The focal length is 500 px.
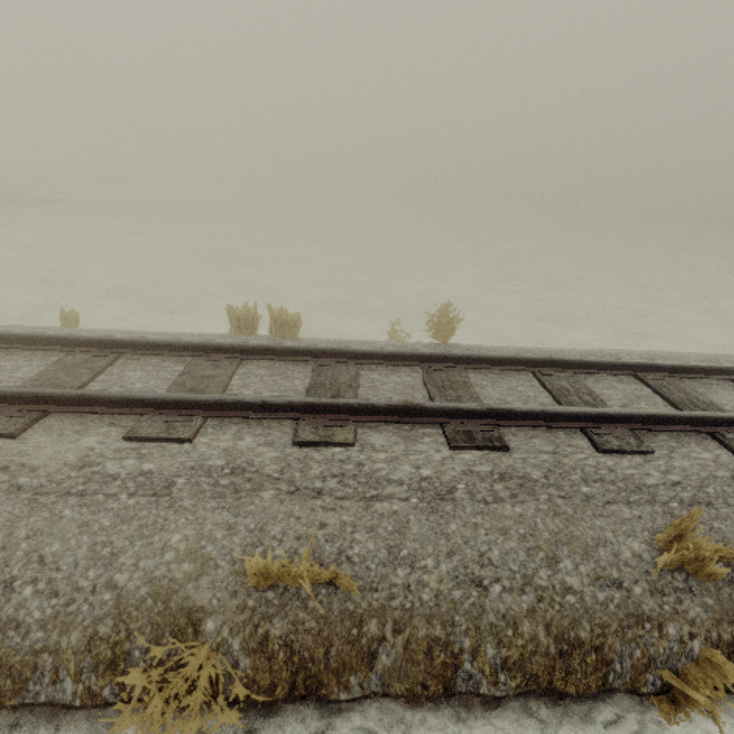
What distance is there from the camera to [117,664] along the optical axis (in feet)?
9.92

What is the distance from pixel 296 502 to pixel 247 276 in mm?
13836

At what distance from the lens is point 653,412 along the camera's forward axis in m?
4.86

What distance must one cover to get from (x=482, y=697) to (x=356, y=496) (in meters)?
1.64

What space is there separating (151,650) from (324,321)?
10197mm

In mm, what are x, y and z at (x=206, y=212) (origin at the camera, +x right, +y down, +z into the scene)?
(-9116, -8842, 29956)

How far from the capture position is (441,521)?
3.75 meters

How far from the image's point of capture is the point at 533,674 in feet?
10.1

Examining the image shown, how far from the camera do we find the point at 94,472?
4072mm

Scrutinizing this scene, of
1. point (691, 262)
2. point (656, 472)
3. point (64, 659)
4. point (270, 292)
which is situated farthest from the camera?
point (691, 262)

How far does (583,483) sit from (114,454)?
3.94 m

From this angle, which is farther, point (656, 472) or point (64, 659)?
point (656, 472)

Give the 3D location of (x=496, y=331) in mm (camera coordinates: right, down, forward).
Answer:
(3369, -909, 12658)

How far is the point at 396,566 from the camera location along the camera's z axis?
3.37 meters

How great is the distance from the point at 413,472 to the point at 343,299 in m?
11.0

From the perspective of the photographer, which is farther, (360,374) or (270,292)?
(270,292)

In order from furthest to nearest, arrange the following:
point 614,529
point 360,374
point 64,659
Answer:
point 360,374 > point 614,529 > point 64,659

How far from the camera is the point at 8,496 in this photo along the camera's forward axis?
12.8 feet

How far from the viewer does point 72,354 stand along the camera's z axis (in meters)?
6.05

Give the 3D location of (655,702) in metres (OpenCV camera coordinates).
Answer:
(1.86, 2.16, 2.99)

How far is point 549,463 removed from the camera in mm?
4329

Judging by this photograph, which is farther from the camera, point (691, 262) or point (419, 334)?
point (691, 262)
